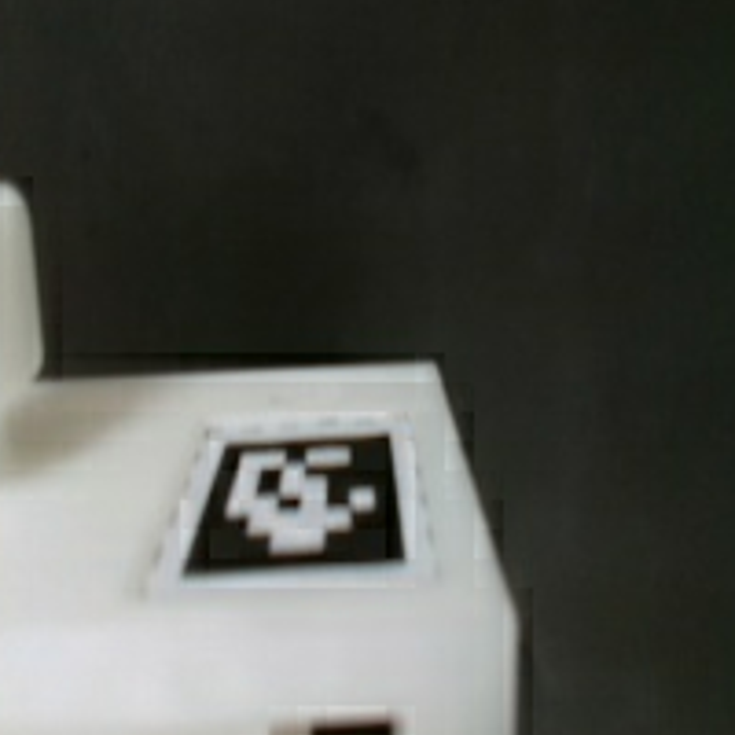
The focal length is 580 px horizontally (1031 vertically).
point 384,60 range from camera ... 0.123 m
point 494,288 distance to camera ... 0.133 m
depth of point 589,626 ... 0.151 m
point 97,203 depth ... 0.125 m
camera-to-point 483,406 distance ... 0.138 m
